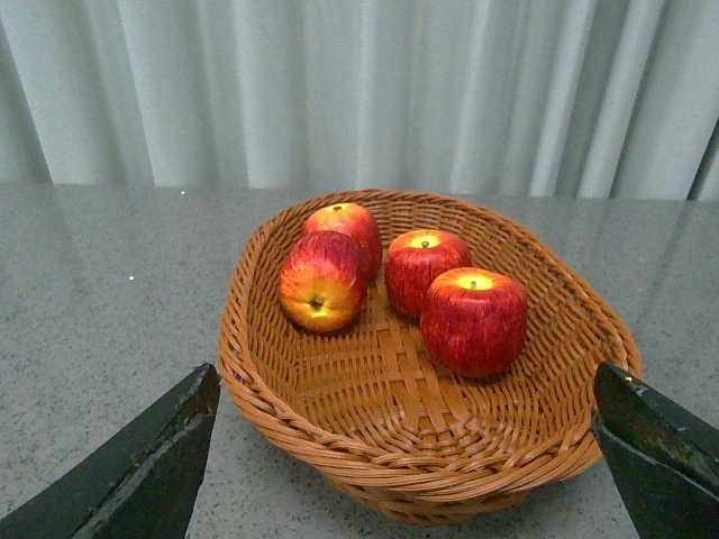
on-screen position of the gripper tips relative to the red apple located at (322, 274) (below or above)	below
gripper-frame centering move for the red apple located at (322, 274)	left 34 millimetres, then down 85 millimetres
